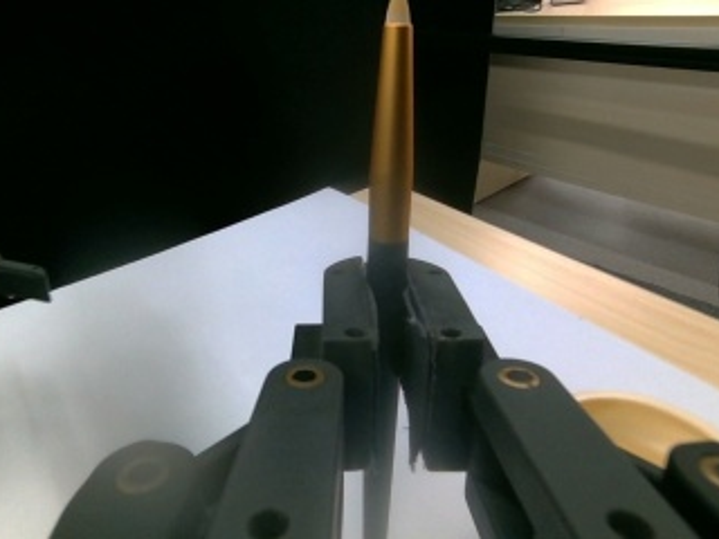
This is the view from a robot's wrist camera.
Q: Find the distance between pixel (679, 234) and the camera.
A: Approximately 167.7 centimeters
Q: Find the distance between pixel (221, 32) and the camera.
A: Approximately 79.8 centimeters
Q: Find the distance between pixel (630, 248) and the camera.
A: Approximately 164.3 centimeters
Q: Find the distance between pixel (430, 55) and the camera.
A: Approximately 116.6 centimeters
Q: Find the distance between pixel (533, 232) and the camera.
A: Approximately 179.2 centimeters
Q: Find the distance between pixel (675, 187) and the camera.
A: Approximately 134.7 centimeters
